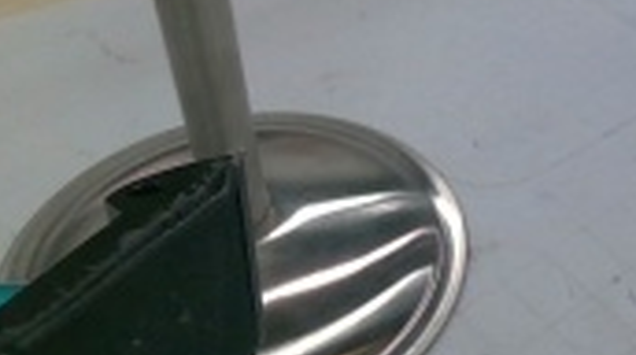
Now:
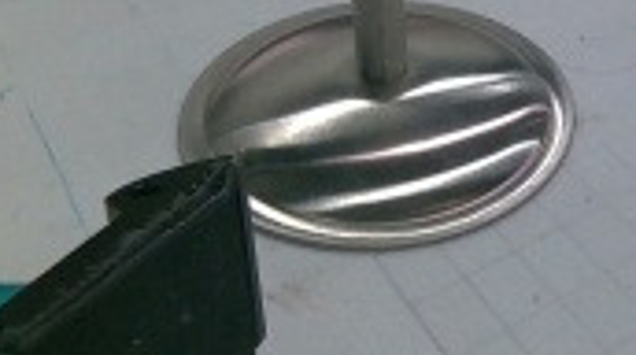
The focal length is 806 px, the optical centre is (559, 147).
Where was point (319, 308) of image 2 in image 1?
out of view
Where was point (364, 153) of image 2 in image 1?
hidden
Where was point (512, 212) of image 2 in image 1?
out of view
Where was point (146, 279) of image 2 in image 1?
on the gripper
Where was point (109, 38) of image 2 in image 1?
out of view
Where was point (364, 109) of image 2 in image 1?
hidden
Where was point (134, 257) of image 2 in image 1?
on the gripper
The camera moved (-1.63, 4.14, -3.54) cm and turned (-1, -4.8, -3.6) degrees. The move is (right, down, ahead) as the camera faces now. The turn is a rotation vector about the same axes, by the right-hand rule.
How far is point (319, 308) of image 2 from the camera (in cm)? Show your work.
In image 1: out of view, so can't triangulate
Depth by eye ≈ 24.5 cm
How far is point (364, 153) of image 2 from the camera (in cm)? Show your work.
In image 1: hidden, so can't triangulate
Depth by eye ≈ 28.8 cm
